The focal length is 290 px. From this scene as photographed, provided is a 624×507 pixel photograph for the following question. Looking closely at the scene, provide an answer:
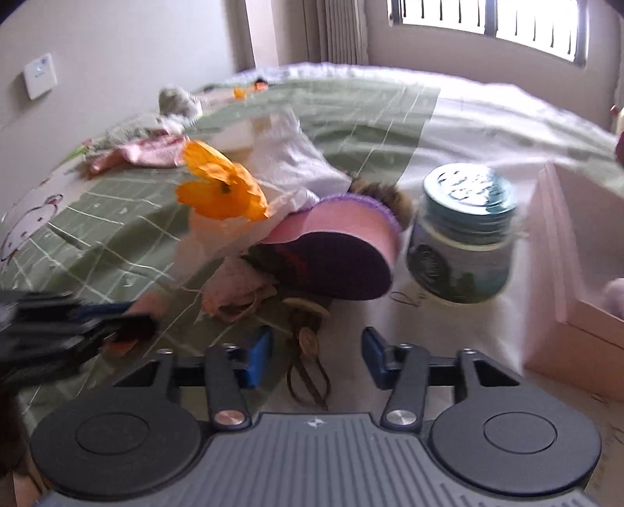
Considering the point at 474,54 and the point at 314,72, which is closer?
the point at 314,72

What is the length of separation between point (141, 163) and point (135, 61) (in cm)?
102.3

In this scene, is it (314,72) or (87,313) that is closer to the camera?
(87,313)

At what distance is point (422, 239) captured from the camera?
18.4cm

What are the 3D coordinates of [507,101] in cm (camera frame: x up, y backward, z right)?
(49.0, -63.6, 57.4)

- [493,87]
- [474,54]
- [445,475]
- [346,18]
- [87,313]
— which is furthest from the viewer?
[346,18]

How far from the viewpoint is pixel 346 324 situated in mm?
194

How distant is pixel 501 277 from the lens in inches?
6.66

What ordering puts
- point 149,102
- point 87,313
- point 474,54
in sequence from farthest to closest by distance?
point 474,54 → point 149,102 → point 87,313

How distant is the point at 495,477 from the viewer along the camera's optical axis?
0.113 ft

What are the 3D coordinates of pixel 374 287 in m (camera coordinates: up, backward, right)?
(-0.014, -0.170, 0.034)

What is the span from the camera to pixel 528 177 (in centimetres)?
31.2

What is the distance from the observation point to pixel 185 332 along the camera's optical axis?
18.5 cm

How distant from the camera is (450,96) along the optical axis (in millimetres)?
627

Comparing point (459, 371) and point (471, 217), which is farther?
point (471, 217)

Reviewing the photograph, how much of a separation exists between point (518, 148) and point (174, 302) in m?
0.534

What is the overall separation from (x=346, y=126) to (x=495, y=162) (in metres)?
0.232

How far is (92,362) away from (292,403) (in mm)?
162

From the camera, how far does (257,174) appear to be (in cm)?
17.8

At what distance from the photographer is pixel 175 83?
3.678 feet

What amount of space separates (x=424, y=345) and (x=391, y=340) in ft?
0.074

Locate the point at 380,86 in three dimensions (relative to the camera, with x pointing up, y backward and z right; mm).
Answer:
(503, -700, 177)
